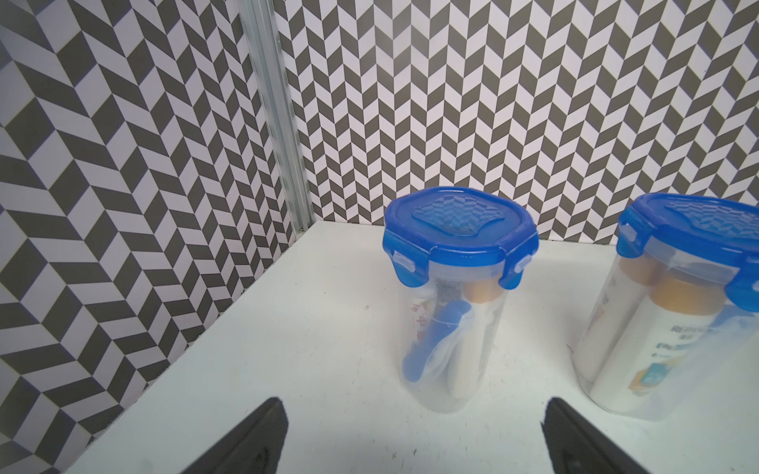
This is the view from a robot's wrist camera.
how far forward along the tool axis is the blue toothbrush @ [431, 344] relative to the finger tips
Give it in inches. 2.6 inches
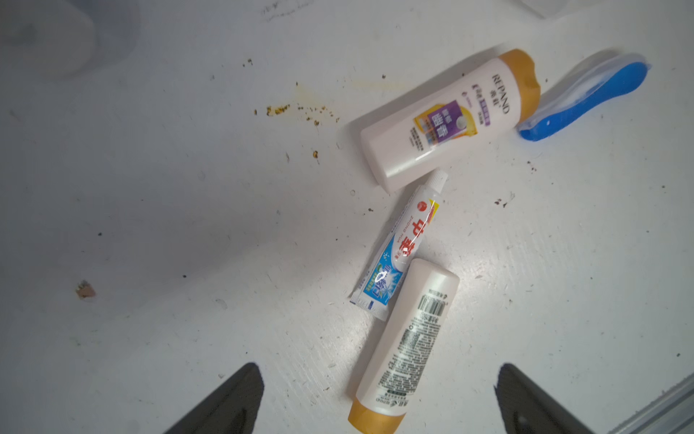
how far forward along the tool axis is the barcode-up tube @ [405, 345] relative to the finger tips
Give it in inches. 2.1 inches
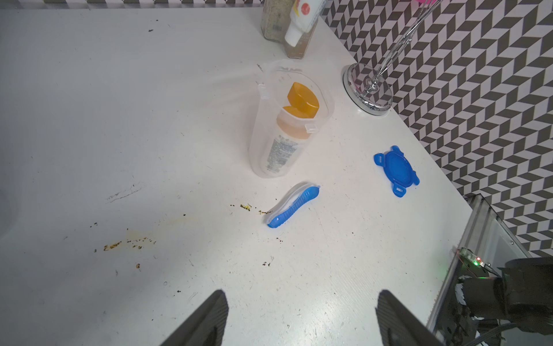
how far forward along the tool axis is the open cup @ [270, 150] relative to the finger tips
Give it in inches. 7.2 inches
